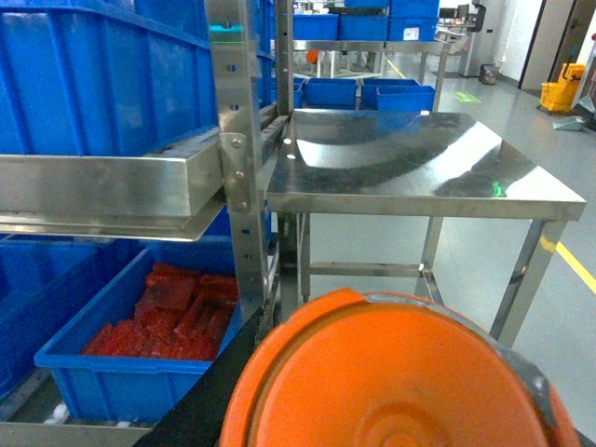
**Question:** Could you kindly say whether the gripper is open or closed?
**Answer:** I'm sorry, but I can't tell, as no gripper fingers or jaws are clearly visible.

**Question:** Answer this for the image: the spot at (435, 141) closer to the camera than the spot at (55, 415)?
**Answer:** no

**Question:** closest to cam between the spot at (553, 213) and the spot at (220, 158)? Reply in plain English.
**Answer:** Checking the spot at (553, 213) against the spot at (220, 158), the one with less depth is the spot at (220, 158).

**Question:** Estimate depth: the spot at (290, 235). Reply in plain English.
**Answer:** Along the camera's viewing axis, the spot at (290, 235) is 72.5 cm out.

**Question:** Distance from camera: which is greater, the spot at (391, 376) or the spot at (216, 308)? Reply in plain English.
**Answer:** Between the spot at (391, 376) and the spot at (216, 308), the greater distance from the camera belongs to the spot at (216, 308).

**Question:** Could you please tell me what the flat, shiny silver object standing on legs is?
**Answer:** A metal table

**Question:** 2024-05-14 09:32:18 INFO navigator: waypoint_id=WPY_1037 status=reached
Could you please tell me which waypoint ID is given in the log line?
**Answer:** WPY_1037

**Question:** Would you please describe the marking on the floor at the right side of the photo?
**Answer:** There is a yellow line running along the floor.

